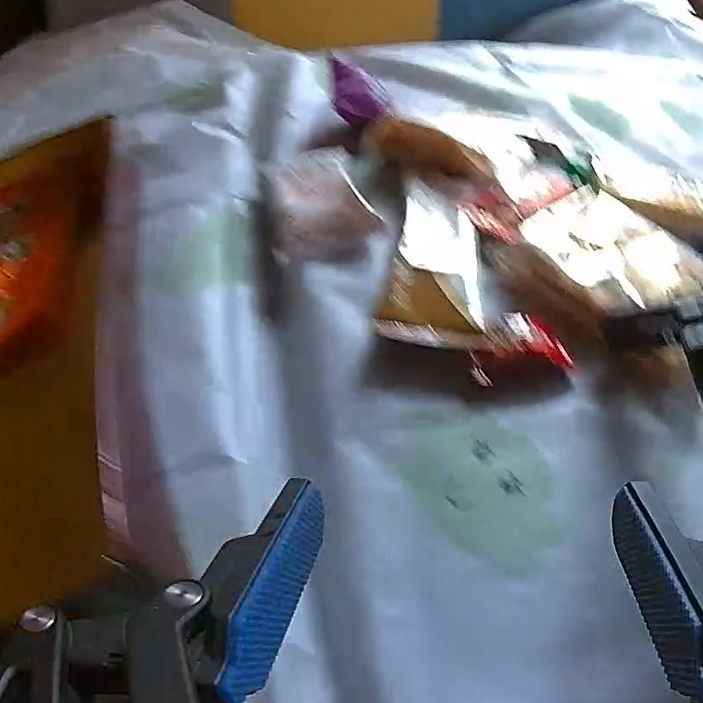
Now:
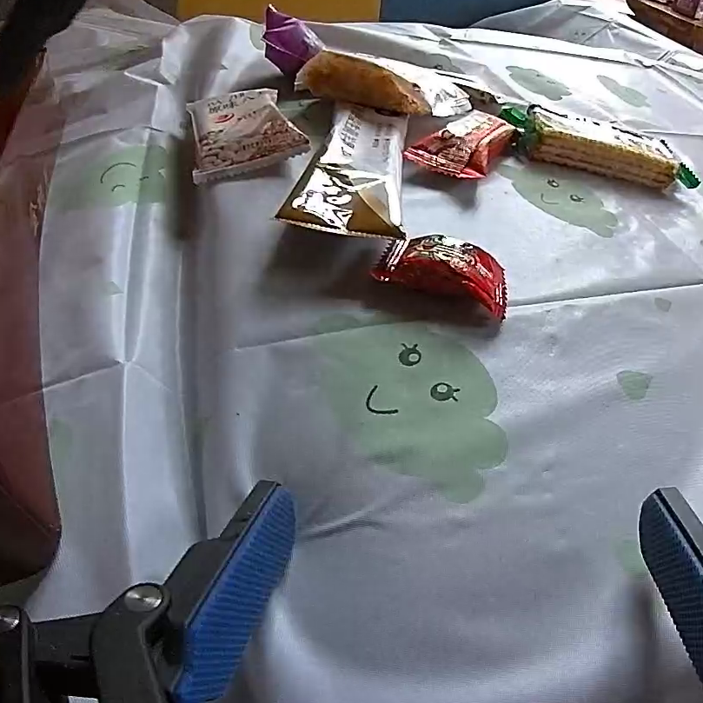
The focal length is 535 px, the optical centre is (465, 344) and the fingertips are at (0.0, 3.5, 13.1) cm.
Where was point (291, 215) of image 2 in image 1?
[380, 313]
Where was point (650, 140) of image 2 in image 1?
out of view
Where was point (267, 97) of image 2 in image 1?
[340, 167]
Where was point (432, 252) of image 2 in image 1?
[503, 339]
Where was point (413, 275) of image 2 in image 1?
[487, 372]
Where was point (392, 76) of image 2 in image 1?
[458, 145]
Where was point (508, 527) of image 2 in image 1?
[557, 599]
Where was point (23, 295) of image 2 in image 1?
[135, 386]
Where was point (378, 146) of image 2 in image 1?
[450, 222]
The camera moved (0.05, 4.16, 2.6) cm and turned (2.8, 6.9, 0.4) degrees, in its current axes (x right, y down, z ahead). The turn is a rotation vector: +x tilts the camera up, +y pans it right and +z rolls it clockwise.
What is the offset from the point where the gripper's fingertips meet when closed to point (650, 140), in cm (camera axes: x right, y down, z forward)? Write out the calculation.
Match in image 1: out of view, so can't triangulate
Estimated depth: about 29.5 cm
Right of the camera: about 11.2 cm
Down from the camera: about -12.4 cm
Offset = (right, down, depth) - fingertips = (11.2, -12.4, 29.5) - (0.0, 3.5, 13.1) = (11.2, -15.9, 16.4) cm
Would closing now pinch that exact spot? no
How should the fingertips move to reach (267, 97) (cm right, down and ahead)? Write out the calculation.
Match in image 1: (340, 167)
Lens distortion: too large to triangulate
Estimated depth: about 22.3 cm
Right of the camera: about -9.5 cm
Down from the camera: about -11.8 cm
Offset = (right, down, depth) - fingertips = (-9.5, -11.8, 22.3) - (0.0, 3.5, 13.1) = (-9.5, -15.3, 9.2) cm
Would closing now pinch that exact spot? no
